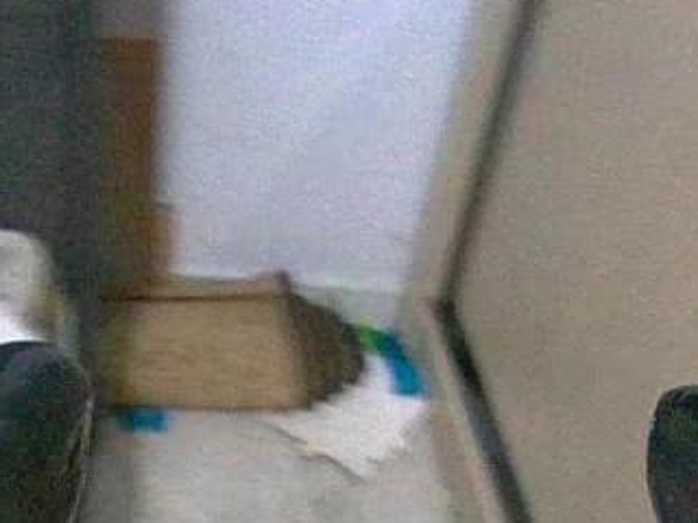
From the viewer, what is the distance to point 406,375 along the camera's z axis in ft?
4.189

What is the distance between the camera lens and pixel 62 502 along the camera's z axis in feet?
0.291

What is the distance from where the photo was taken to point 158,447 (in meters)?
1.093

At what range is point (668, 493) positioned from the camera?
0.098 meters

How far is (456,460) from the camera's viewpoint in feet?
3.645

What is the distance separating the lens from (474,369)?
44.89 inches

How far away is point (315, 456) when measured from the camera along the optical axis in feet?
3.710

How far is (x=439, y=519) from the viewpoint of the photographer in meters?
1.081
